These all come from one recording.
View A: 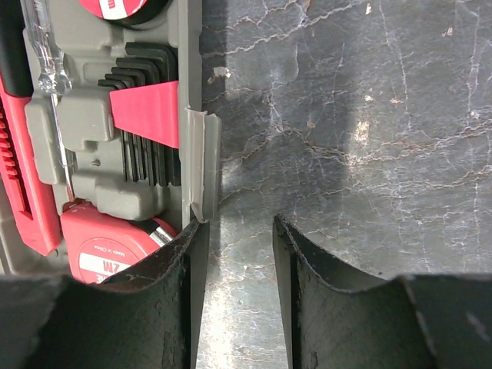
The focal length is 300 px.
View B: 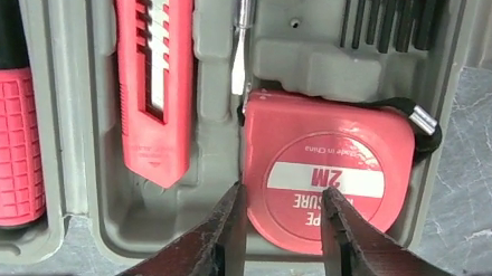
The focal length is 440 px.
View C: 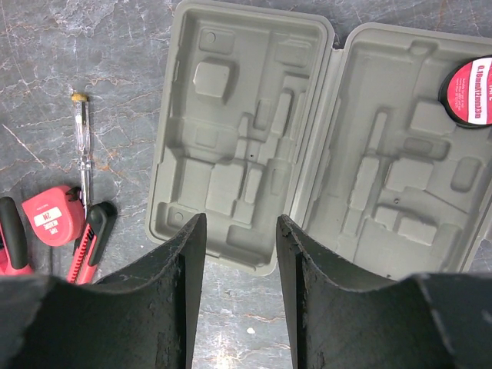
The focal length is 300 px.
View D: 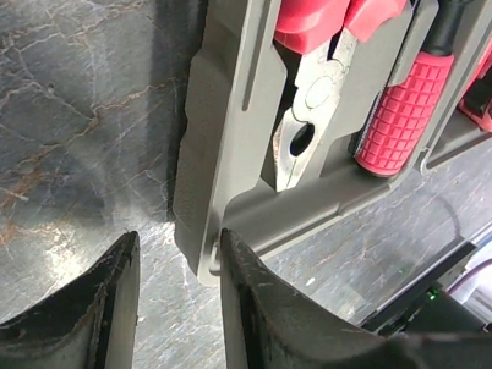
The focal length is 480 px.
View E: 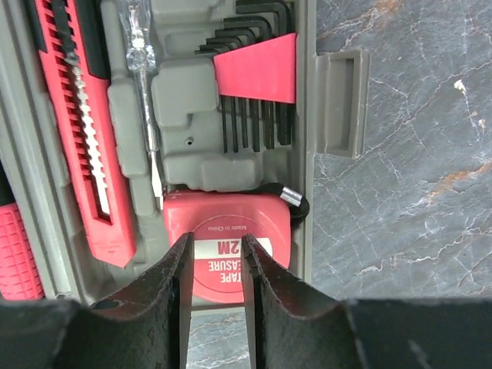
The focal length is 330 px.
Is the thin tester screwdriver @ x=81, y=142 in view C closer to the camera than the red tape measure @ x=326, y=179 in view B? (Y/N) N.
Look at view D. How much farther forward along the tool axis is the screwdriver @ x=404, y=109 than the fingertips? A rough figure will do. 5cm.
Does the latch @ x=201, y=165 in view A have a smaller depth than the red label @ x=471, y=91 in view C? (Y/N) Y.
